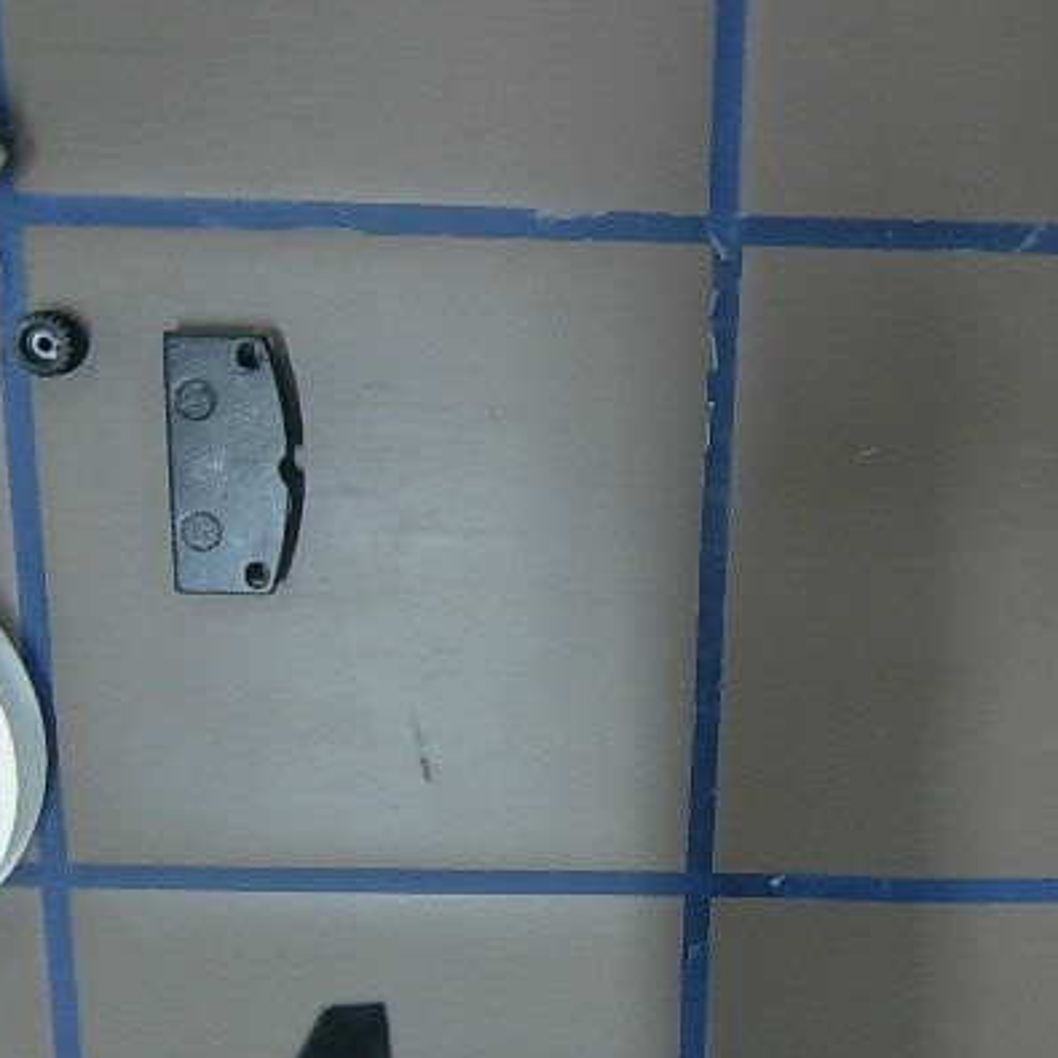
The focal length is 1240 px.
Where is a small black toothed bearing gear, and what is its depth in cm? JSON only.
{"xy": [52, 344], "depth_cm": 41.5}
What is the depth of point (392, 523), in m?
0.439
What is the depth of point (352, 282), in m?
0.420
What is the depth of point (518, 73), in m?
0.406
